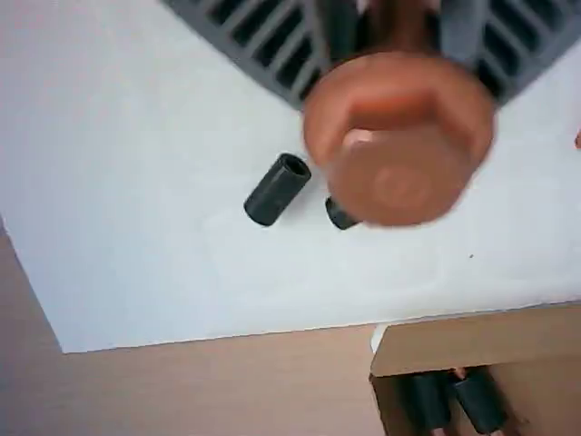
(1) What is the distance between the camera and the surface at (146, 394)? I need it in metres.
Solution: about 0.319 metres
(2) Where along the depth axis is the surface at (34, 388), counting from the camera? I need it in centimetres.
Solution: about 30.8 centimetres
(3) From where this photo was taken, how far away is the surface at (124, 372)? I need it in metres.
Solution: about 0.323 metres
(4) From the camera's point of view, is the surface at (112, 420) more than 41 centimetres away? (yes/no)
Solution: no
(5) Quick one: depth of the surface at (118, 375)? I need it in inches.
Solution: about 12.7 inches
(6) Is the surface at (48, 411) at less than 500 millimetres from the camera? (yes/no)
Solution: yes
